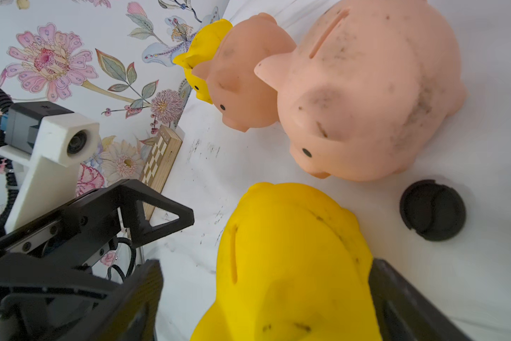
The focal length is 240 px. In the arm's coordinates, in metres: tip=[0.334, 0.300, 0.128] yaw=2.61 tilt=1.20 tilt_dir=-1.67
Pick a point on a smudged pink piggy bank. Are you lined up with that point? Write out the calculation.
Smudged pink piggy bank: at (369, 86)
Spot straight below the gripper: (310, 279)
Gap right in the picture ≈ 0.050 m
Gap up in the picture ≈ 0.077 m
Picture right, in the arm's axes = (cos(yaw), sin(yaw)) = (cos(2.61), sin(2.61)) = (-0.862, 0.507)
Picture up, in the arm's axes = (-sin(yaw), cos(yaw)) = (-0.507, -0.862)
Move = gap right × picture right + gap up × picture up = 0.050 × (-0.862, 0.507) + 0.077 × (-0.507, -0.862) = (-0.082, -0.041) m
New position = tip + move = (0.334, 0.300) + (-0.082, -0.041) = (0.252, 0.259) m
Distance to move = √((-0.082)² + (-0.041)²) = 0.092 m
Lined up (within 0.02 m)? 0.092 ≥ 0.02, so no
